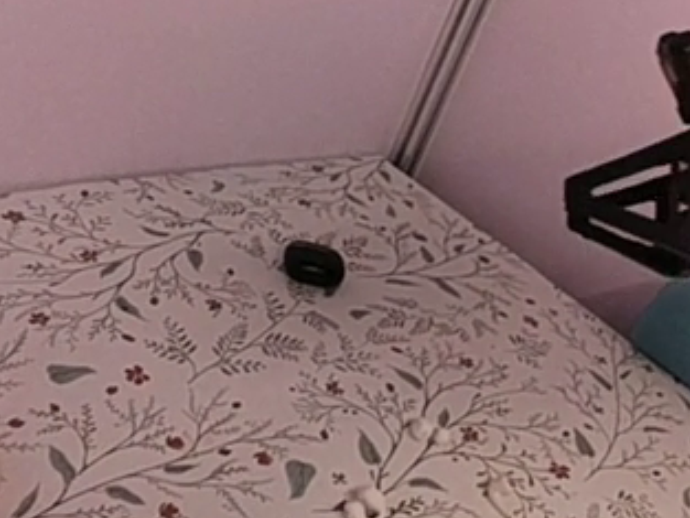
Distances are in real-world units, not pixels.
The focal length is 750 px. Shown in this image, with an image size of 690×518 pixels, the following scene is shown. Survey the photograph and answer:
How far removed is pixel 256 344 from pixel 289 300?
0.071 meters

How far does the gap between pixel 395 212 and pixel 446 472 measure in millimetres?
379

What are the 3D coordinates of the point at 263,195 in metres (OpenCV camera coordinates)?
(-0.082, -0.064, 0.752)

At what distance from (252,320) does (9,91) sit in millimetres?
269

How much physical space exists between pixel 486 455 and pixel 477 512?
62mm

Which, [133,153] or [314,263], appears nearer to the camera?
[314,263]

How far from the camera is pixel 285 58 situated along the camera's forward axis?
74.5 cm

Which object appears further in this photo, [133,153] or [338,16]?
[338,16]

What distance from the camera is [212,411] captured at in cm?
47.8

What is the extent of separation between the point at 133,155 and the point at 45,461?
0.359m

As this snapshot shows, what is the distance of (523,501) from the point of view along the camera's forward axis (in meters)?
0.497

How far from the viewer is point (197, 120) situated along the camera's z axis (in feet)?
2.341

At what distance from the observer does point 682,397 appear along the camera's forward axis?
0.689 meters

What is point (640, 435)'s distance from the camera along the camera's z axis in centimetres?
61.0

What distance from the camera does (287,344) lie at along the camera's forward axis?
0.561 metres

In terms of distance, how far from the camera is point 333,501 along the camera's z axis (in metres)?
0.446

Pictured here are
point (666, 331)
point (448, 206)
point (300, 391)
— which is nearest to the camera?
point (300, 391)

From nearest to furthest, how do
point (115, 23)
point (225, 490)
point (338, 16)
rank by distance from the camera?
point (225, 490), point (115, 23), point (338, 16)

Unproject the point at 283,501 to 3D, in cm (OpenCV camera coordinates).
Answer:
(-3.9, 14.4, 43.2)

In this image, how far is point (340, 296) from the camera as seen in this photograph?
0.645 m

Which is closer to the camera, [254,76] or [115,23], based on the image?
[115,23]

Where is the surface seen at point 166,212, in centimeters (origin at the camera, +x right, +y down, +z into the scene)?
(-16.0, -4.1, 66.0)

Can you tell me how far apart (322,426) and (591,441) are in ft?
0.765
